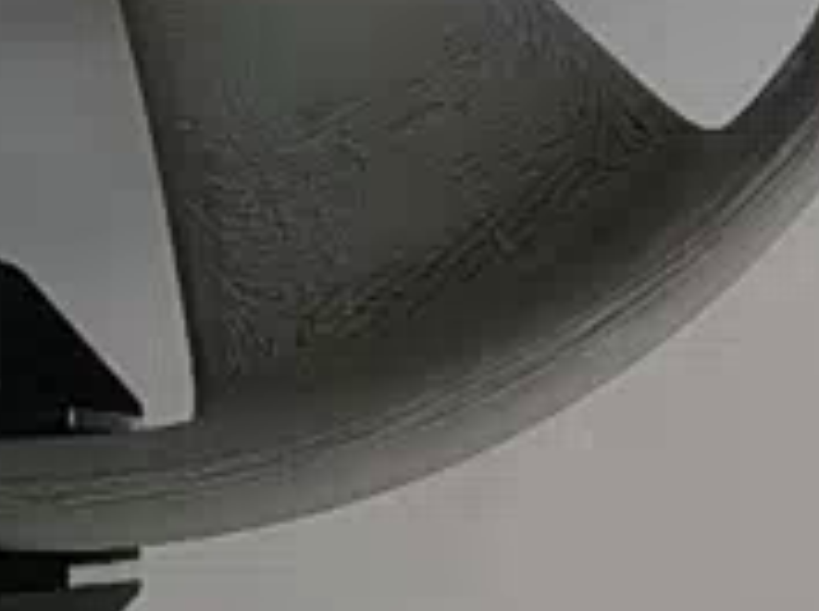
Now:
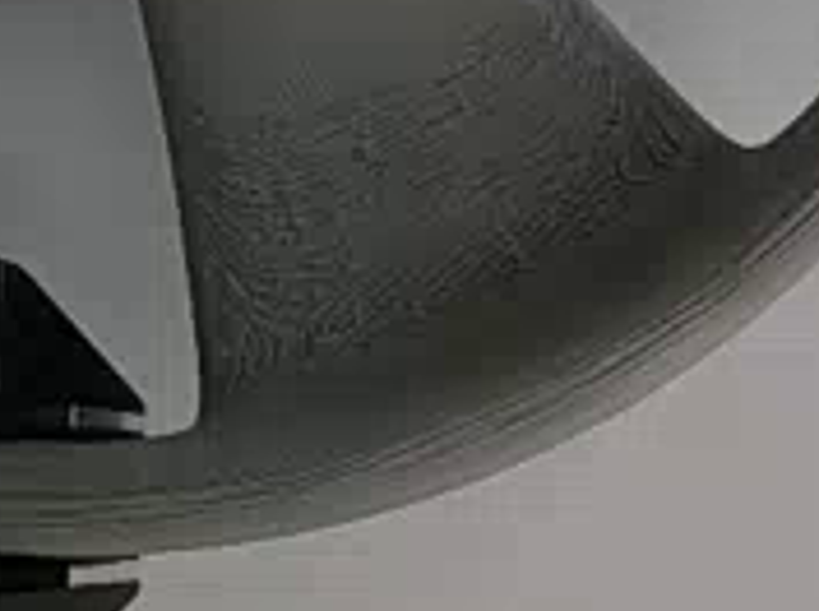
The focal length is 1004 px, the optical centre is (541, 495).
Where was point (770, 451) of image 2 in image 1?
[678, 482]
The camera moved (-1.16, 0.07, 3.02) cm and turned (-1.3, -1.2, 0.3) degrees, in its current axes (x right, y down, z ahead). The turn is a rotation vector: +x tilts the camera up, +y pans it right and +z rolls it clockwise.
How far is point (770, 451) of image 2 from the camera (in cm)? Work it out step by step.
Same point in image 1: (678, 482)
Lens distortion: small
Without the rotation = (678, 482) rotated by (1.3, 1.2, -0.3) degrees = (699, 458)
Shift in x = 699 - 770 = -71 px
Pixels from centre = 699 - 541 = 158 px
Depth = (focal length * move right - pixels from centre * move ahead) / shift = (1004 * (-1.16) - 158 * 3.02) / (-71) = (-1164.64 - 477.16) / (-71) = -1641.8 / (-71) = 23.1 cm
